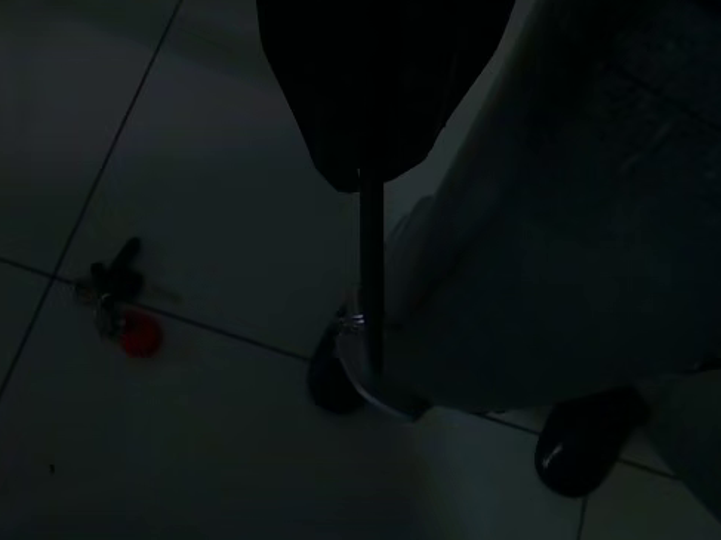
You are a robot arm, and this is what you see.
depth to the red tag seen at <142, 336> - 54.5 cm
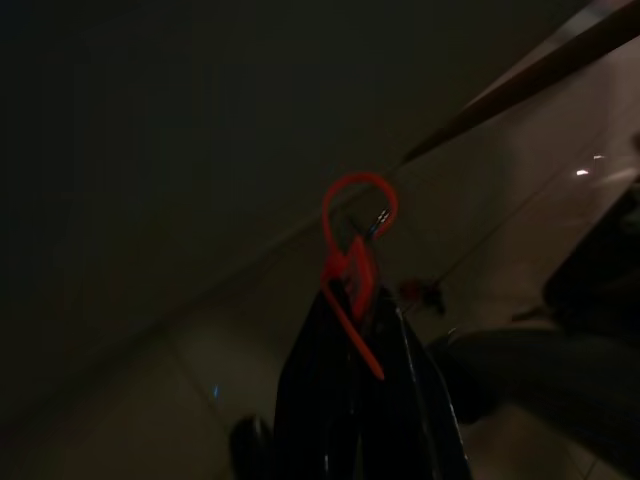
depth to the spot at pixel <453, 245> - 88.8 cm
